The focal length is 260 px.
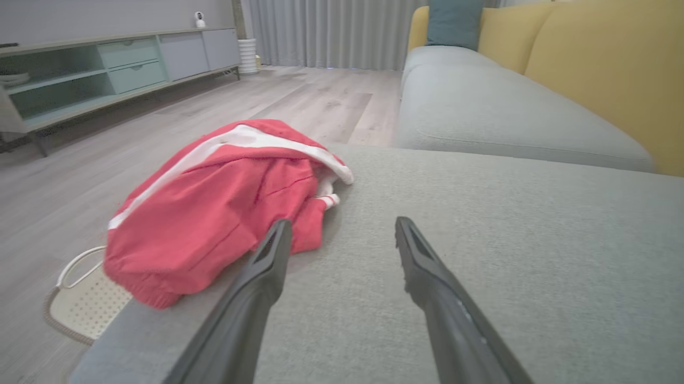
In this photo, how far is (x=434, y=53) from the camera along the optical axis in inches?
70.42

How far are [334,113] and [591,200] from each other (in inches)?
65.96

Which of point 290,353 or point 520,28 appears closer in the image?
point 290,353

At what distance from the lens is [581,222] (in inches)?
10.40

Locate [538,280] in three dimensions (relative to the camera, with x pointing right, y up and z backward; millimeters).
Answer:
(163, -64, -211)

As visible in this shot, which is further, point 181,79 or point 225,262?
point 181,79

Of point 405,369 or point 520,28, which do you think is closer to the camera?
point 405,369

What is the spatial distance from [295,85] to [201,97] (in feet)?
2.904

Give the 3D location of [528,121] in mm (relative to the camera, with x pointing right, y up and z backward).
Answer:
(439, 194, -603)

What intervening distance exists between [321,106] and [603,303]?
1.982m

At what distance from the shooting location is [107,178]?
3.593ft

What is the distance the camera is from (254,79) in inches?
111.04

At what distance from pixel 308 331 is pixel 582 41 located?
4.343ft

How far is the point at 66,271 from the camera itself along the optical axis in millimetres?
481

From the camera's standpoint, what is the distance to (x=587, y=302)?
0.633ft

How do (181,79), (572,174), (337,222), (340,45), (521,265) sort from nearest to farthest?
(521,265), (337,222), (572,174), (181,79), (340,45)

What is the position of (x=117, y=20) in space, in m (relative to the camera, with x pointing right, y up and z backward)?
(-1.633, 1.344, -1.802)

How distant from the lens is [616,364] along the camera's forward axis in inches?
6.27

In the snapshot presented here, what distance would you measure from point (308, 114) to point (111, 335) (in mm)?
1764

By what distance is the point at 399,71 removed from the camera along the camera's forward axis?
3351mm

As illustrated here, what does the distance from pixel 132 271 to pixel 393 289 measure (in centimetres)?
19.7

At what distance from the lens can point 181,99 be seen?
7.074ft

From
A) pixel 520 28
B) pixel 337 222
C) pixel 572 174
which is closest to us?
pixel 337 222
